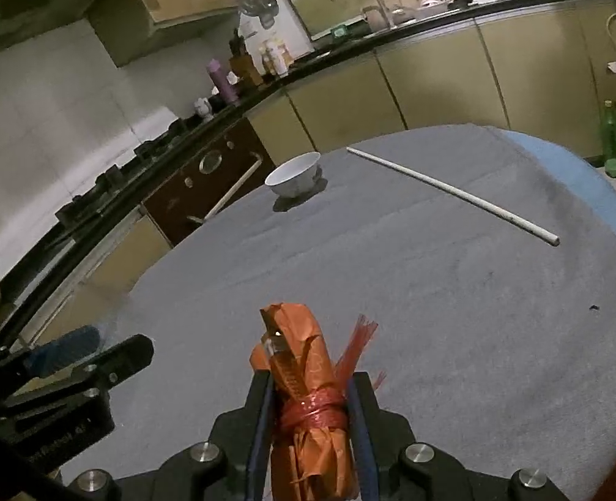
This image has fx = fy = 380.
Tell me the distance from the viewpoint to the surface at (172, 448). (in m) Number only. 0.338
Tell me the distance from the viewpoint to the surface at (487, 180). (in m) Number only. 0.462
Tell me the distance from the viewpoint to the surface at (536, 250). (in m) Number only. 0.326
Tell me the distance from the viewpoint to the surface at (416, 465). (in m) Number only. 0.070
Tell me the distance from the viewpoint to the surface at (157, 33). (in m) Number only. 1.360
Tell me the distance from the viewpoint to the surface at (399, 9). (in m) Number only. 1.531
